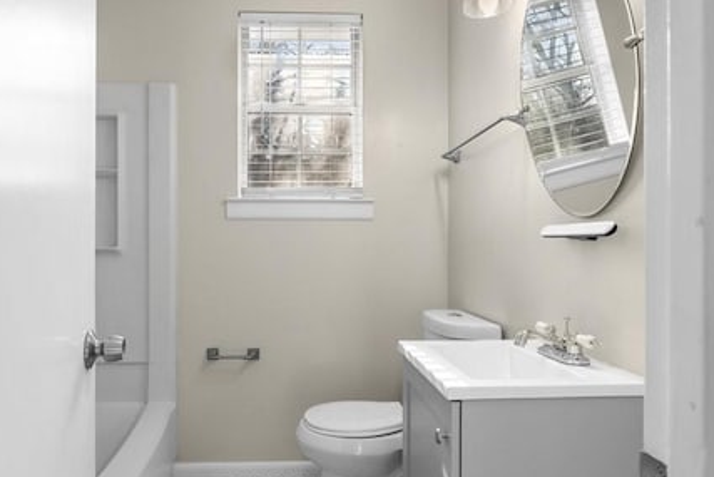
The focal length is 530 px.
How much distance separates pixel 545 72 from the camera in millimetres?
1624

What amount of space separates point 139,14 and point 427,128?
1478 mm

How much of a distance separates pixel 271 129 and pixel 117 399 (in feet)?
4.83

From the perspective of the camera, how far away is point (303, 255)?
98.9 inches

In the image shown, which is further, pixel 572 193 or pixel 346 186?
pixel 346 186

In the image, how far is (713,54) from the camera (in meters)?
0.39

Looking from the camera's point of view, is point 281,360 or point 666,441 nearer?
point 666,441

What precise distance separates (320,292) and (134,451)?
104 centimetres

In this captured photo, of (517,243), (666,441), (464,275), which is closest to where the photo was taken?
(666,441)

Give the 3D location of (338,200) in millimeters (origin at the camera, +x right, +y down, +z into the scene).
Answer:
(-94, -183, 2515)

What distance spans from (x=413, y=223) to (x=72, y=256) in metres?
1.91

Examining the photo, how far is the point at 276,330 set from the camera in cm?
250

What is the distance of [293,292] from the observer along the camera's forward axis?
2.51 metres

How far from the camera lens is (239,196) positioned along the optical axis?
8.16ft

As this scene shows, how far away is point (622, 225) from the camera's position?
133 cm

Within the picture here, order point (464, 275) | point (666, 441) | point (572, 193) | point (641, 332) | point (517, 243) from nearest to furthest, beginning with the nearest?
point (666, 441) < point (641, 332) < point (572, 193) < point (517, 243) < point (464, 275)

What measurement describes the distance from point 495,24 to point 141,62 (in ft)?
5.22

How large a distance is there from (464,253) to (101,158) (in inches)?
67.8

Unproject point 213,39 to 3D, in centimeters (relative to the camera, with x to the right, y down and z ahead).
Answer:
(-69, -95, 247)

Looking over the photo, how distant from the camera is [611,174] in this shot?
1.36 metres

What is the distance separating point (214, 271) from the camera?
247cm

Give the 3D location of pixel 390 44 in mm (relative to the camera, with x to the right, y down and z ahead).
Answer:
(154, -935, 2569)

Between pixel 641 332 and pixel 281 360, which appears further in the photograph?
pixel 281 360
